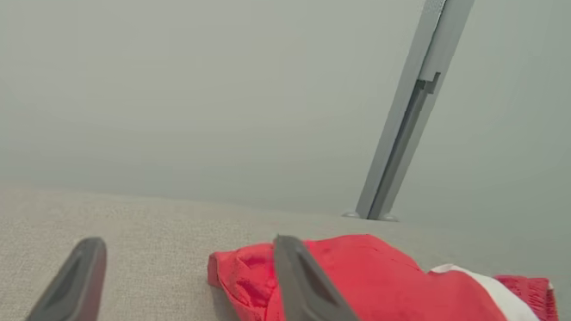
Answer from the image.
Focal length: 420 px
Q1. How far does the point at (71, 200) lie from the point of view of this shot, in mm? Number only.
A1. 414

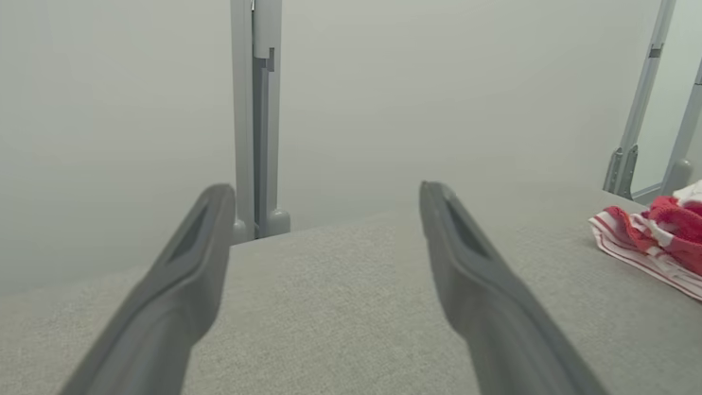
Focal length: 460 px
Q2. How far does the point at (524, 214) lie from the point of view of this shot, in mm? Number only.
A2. 531

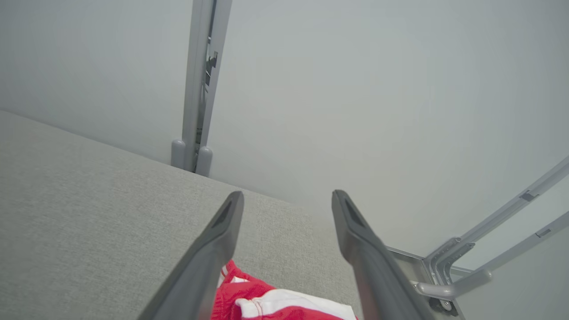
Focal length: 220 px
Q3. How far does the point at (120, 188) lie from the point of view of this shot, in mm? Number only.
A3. 330

